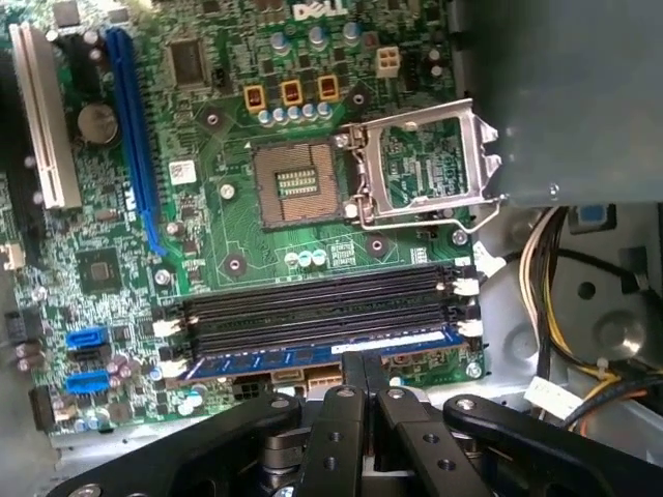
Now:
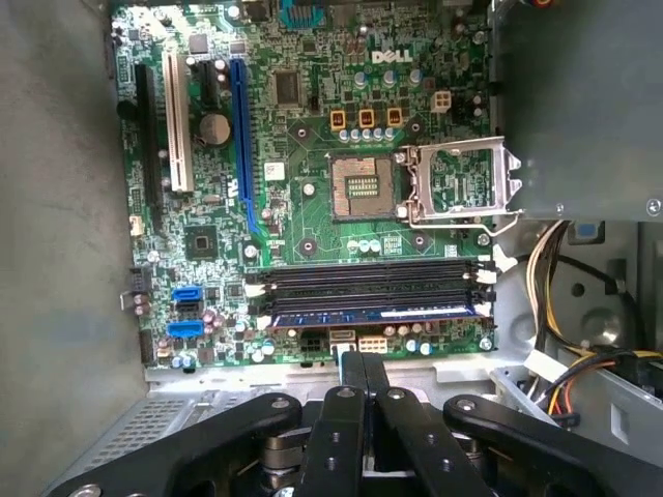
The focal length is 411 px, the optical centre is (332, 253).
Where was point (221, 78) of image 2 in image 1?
[95, 55]
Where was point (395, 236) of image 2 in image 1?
[345, 242]
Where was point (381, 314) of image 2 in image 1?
[332, 350]
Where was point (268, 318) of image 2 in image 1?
[186, 363]
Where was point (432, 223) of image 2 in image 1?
[391, 221]
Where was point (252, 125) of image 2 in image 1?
[148, 115]
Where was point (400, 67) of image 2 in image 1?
[332, 23]
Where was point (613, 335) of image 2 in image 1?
[636, 345]
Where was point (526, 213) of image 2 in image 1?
[511, 200]
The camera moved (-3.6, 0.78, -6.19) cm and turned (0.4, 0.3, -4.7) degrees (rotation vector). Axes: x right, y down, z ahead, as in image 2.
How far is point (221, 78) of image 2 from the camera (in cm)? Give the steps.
Match in image 1: (95, 55)
Lens distortion: small
Without the rotation = (95, 55) rotated by (-0.4, -0.3, 4.7) degrees = (110, 39)
Shift in x = 110 - 221 = -111 px
Pixels from centre = 110 - 332 = -222 px
Depth = (focal length * move right - pixels from centre * move ahead) / shift = (411 * (-3.6) - (-222) * (-6.19)) / (-111) = (-1479.6 - 1374.18) / (-111) = -2853.78 / (-111) = 25.7 cm
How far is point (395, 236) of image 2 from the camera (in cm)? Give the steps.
Match in image 1: (345, 242)
Lens distortion: small
Without the rotation = (345, 242) rotated by (-0.4, -0.3, 4.7) degrees = (344, 246)
Shift in x = 344 - 395 = -51 px
Pixels from centre = 344 - 332 = 12 px
Depth = (focal length * move right - pixels from centre * move ahead) / shift = (411 * (-3.6) - 12 * (-6.19)) / (-51) = (-1479.6 - (-74.28)) / (-51) = -1405.32 / (-51) = 27.6 cm
